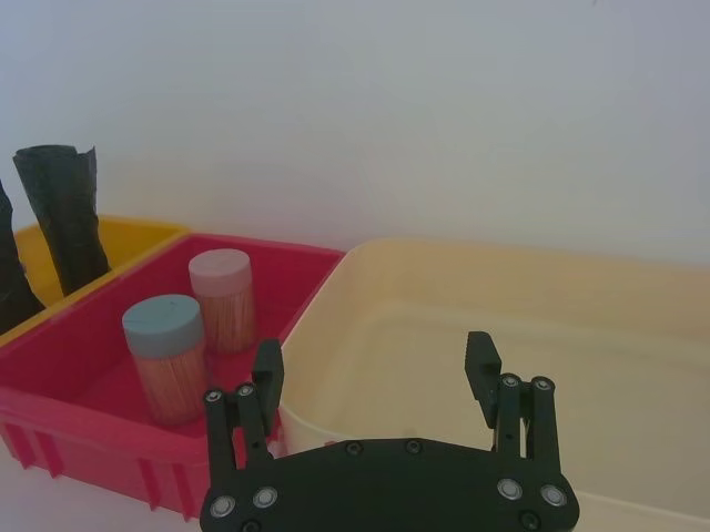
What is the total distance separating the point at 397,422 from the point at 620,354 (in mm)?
210

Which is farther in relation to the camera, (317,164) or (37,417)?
(317,164)

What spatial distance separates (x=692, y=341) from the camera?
0.370m

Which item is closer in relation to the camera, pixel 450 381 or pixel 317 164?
pixel 450 381

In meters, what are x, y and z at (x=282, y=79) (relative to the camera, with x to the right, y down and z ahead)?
(-0.068, -0.171, 0.397)

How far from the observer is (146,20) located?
0.407 meters

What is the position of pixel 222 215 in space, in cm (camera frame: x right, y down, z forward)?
(-14.9, -5.6, 48.3)

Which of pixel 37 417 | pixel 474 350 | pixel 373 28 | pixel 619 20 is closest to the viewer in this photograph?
pixel 474 350

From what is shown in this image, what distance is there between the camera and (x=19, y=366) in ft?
0.932

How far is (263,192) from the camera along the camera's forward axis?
45.8 cm

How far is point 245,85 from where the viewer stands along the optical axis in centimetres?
40.9

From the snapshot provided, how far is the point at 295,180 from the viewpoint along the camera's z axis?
0.442 meters

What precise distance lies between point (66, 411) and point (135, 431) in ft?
0.150

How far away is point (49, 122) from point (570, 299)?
58.0 cm

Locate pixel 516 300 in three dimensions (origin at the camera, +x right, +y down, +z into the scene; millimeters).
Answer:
(149, 33, 406)

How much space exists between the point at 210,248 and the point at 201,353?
163mm

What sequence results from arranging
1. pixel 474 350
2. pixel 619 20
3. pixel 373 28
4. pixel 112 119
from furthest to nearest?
pixel 112 119 > pixel 373 28 > pixel 619 20 > pixel 474 350

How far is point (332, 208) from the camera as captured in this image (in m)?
0.446

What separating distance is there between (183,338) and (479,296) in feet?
0.869

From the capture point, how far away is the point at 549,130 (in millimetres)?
351

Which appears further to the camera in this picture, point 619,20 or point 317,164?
point 317,164

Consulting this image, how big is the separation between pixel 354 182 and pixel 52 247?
287 millimetres

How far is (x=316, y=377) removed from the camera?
1.071 ft
